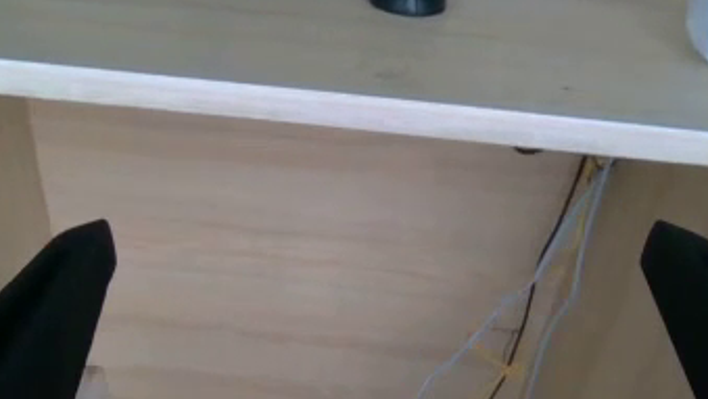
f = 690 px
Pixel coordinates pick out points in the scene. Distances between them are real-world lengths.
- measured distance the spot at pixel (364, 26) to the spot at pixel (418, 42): 0.037 meters
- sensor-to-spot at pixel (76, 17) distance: 0.388 meters
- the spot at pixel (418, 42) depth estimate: 0.410 meters
